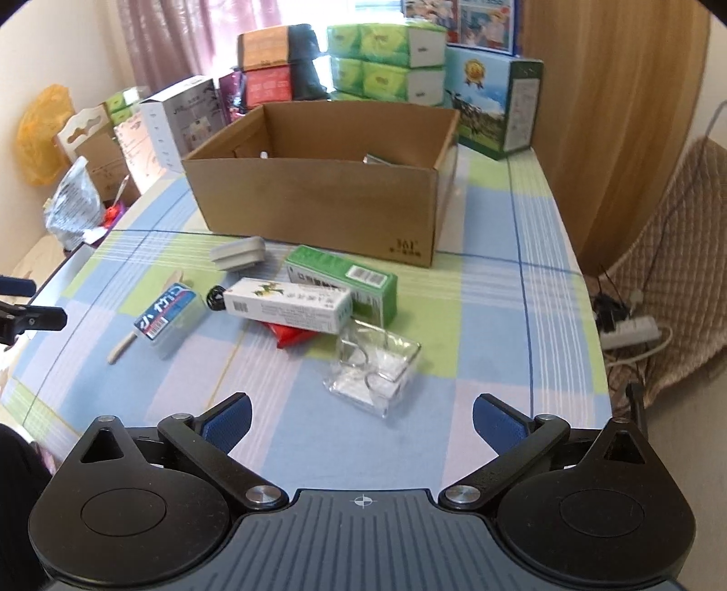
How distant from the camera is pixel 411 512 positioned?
53 millimetres

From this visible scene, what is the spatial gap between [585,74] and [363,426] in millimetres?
811

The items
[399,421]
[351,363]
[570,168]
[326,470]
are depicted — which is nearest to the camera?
[326,470]

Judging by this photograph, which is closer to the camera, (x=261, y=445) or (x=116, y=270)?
(x=261, y=445)

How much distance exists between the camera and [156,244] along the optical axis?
47.3cm

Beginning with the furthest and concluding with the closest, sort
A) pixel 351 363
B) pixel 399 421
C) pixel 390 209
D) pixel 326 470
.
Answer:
pixel 390 209
pixel 351 363
pixel 399 421
pixel 326 470

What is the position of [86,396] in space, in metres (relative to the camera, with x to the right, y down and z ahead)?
(-0.334, 0.098, 0.300)

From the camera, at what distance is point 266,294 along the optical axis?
1.040 ft

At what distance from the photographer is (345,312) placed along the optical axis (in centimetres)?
30.8

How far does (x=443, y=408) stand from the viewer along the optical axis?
0.938ft

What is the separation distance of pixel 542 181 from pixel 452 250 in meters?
0.279

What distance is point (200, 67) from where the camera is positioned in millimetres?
1221

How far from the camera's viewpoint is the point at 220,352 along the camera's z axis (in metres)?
0.338

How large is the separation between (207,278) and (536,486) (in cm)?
43.8

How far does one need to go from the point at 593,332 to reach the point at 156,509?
1.332 feet

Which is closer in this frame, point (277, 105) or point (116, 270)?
point (116, 270)

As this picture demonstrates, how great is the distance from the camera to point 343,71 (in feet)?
1.869

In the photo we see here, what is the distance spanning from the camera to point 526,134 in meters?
0.551

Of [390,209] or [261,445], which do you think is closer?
[261,445]

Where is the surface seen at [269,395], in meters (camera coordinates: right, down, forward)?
(-0.087, 0.075, 0.304)

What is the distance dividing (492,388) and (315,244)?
27.3 cm

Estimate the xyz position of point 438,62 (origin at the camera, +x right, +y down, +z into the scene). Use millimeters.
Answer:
(131, -442, 465)

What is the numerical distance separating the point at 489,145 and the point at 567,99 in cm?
27.4
